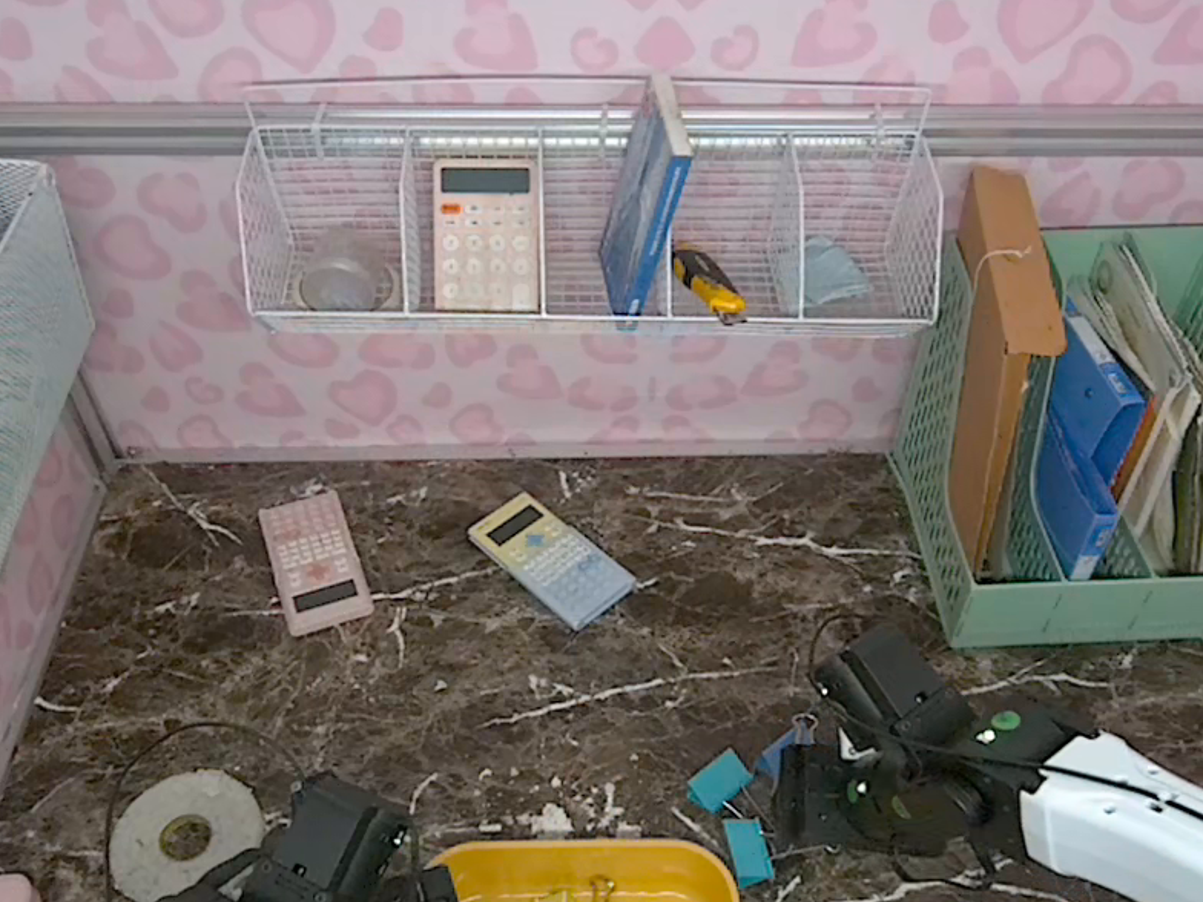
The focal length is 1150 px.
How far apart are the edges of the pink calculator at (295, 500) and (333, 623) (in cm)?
14.4
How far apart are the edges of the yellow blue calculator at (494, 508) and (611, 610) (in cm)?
16.7
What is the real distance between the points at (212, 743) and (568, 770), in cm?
31.6
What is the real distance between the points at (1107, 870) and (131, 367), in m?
1.023
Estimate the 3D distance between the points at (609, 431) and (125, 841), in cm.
63.2
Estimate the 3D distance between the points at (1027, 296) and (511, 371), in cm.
53.5
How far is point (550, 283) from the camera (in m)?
0.997
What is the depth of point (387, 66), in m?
0.954
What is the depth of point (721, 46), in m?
0.943
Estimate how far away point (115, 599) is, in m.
1.118
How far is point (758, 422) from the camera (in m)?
1.257
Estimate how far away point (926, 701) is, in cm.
67.2
